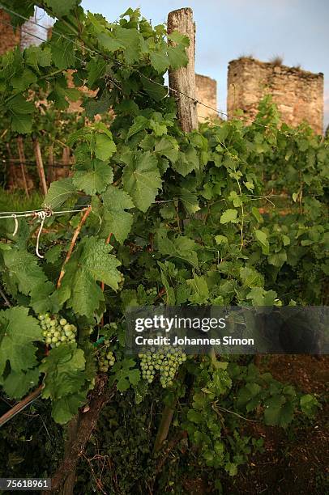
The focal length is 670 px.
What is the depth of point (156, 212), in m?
2.001
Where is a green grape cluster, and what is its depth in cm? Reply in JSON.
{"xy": [161, 364], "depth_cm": 165.7}
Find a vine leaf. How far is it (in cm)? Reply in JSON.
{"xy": [88, 276], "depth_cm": 138.7}
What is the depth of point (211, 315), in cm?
169.0
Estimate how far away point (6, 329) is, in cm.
137.3
